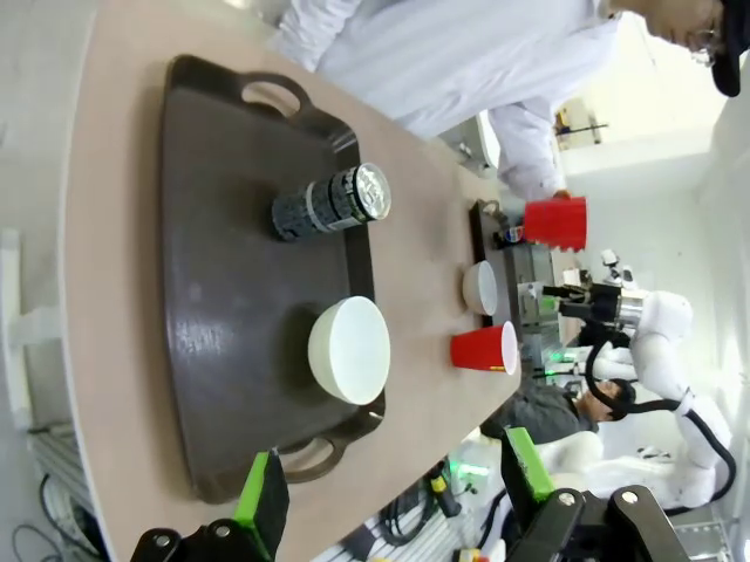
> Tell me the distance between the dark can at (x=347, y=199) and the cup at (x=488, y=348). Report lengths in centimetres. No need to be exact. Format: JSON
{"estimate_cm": 47}
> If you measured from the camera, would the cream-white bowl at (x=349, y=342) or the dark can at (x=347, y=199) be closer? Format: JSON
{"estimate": "dark can"}
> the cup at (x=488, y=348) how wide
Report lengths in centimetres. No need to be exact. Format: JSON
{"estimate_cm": 8}
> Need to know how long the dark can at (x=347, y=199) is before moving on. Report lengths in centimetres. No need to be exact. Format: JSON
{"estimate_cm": 12}
